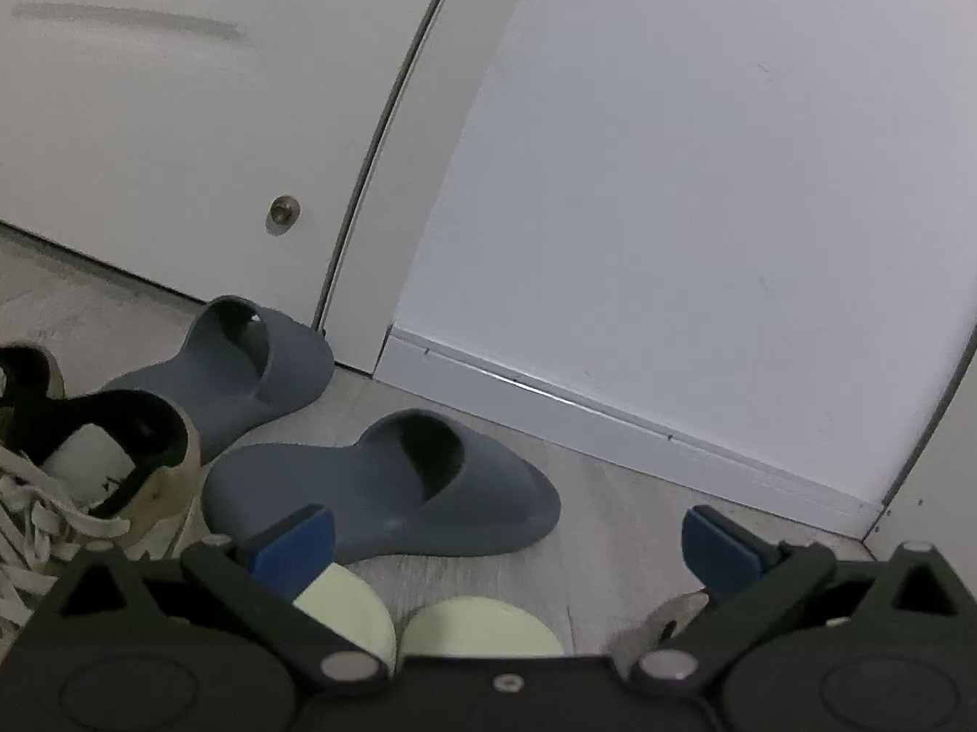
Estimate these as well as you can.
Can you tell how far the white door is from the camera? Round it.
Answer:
42 centimeters.
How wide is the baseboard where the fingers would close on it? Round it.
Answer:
5 centimeters.
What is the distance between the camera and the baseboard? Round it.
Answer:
58 centimeters.
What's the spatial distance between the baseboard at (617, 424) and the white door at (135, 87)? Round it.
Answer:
65 centimeters.
